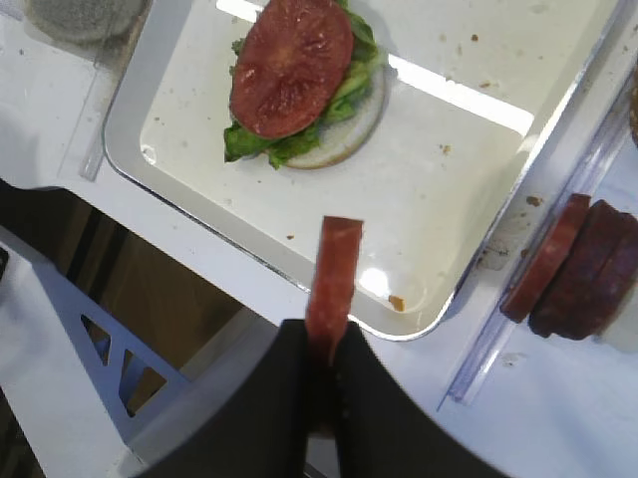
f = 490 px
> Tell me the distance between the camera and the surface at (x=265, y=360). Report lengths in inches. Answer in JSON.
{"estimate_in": 4}
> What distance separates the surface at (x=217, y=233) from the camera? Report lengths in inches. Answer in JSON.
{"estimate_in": 12}
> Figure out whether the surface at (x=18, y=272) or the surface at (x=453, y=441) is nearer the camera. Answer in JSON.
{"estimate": "surface at (x=453, y=441)"}
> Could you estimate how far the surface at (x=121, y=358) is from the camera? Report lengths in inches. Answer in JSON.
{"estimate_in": 20}
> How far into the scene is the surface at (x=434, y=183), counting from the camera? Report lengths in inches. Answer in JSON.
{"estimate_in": 11}
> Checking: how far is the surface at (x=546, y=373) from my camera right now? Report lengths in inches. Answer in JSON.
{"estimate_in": 10}
